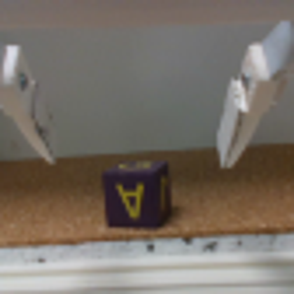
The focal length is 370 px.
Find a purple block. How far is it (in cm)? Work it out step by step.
Position in the image: (138, 194)
Opposite edges: (136, 162), (136, 225)
Size in the image = 225 - 162 = 63 px
Actual size ≈ 3.8 cm
Depth = focal length · actual size / size in the image = 370 · 3.8 / 63 = 22.3 cm
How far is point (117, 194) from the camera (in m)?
0.226
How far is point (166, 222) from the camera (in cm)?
23.4
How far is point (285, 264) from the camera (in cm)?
19.7
